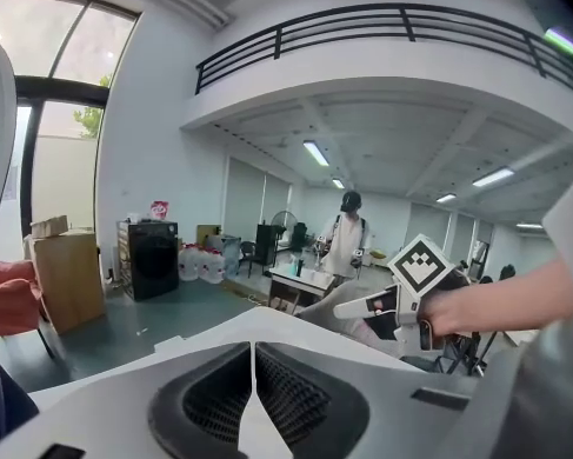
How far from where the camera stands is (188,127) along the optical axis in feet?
8.248

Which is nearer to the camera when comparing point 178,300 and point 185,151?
point 178,300

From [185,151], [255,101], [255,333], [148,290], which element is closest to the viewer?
[255,333]

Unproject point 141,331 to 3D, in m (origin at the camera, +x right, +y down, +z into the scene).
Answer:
(-1.204, 0.845, 1.032)

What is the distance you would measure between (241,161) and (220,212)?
4.538 feet

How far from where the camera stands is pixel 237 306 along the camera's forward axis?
1.871 m

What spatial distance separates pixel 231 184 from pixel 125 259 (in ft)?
9.268

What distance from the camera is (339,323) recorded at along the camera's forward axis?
0.823 m

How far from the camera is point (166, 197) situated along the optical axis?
2.475 m

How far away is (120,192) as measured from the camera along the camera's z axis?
1.808 metres

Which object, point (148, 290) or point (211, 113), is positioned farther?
point (211, 113)

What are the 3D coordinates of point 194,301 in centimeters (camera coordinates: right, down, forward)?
(-104.1, 82.4, 174.4)

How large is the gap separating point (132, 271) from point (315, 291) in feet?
6.138

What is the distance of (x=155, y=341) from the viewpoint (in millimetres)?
986

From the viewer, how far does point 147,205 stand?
219.3 cm

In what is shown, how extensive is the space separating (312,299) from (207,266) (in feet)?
5.299

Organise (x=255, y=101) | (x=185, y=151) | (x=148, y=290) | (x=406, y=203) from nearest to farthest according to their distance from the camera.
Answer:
(x=148, y=290) → (x=255, y=101) → (x=185, y=151) → (x=406, y=203)

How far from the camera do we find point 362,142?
325.5 cm

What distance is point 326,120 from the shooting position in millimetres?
2712

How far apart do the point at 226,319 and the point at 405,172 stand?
16.276 feet

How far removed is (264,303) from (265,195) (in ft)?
12.002

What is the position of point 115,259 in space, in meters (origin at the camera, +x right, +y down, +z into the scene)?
(-2.236, 0.329, 1.672)

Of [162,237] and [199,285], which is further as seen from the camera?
[199,285]
